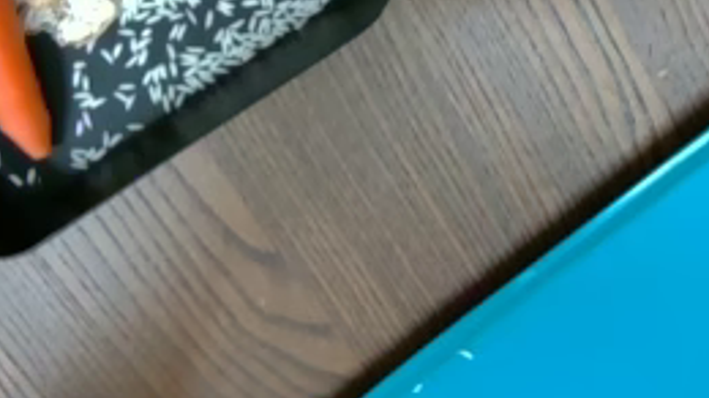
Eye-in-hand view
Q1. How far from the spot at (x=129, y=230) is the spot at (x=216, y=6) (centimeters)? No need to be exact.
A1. 10 cm.

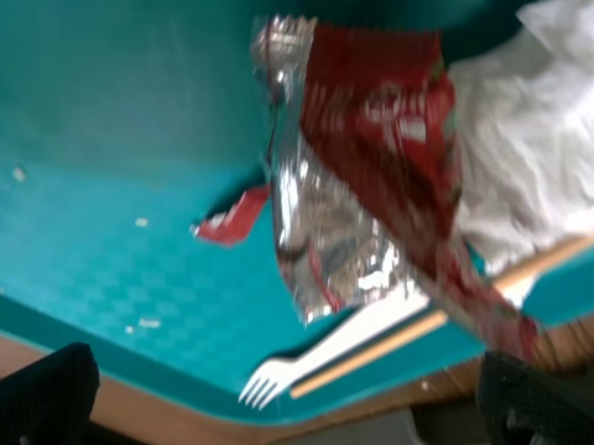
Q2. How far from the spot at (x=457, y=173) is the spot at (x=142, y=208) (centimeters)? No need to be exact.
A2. 12 cm.

